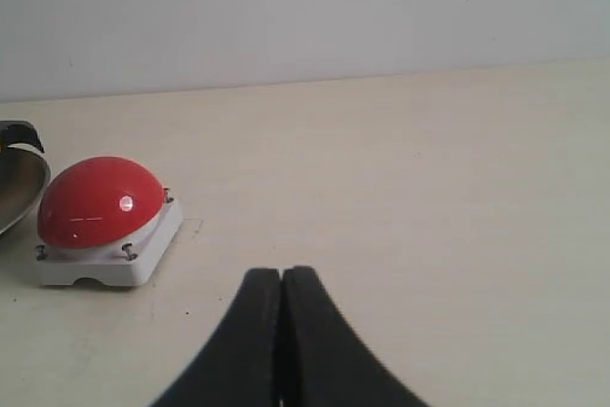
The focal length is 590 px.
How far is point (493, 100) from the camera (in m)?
0.603
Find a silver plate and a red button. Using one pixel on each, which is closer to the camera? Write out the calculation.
Silver plate: at (9, 186), depth: about 56.4 cm
Red button: at (100, 199), depth: about 41.1 cm
Depths: 41.1 < 56.4
Answer: red button
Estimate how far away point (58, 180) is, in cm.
42.9
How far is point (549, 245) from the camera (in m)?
0.407
